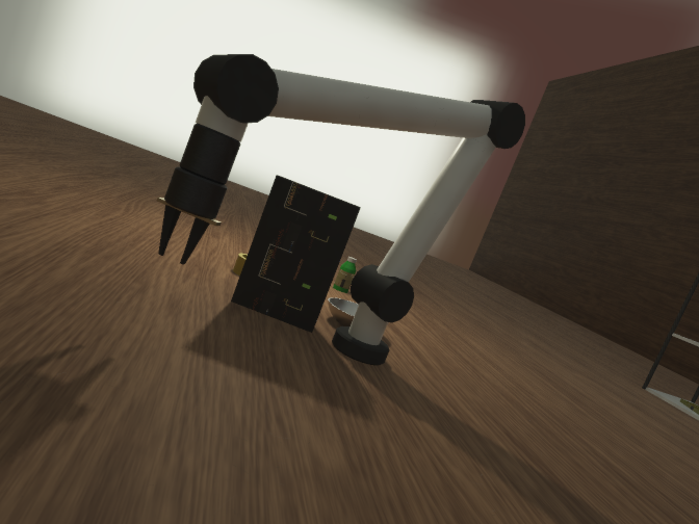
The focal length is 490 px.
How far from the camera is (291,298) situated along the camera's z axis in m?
1.06

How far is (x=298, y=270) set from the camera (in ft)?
3.46

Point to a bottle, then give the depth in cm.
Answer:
(345, 276), 164.6 cm

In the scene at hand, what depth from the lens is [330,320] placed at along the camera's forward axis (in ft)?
4.04

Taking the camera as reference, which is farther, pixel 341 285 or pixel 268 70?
pixel 341 285

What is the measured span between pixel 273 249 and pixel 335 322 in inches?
11.17

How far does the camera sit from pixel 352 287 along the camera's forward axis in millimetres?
1050

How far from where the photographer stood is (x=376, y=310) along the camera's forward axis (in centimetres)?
99.3

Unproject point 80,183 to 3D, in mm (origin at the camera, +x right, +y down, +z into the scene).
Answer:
(-973, -283, 1779)

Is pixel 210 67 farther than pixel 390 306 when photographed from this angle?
No

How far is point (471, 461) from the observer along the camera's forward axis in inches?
29.25

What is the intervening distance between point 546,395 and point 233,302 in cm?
86.8

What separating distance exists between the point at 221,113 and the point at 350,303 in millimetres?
722

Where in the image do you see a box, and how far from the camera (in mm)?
(294, 253), 1052 mm

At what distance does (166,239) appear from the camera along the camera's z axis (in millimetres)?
756

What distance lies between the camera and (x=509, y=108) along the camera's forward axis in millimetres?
1008

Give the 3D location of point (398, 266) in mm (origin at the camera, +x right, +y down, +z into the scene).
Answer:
(101, 10, 1010)

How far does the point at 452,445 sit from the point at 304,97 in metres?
0.59

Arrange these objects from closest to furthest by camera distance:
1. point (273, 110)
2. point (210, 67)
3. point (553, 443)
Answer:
1. point (210, 67)
2. point (273, 110)
3. point (553, 443)
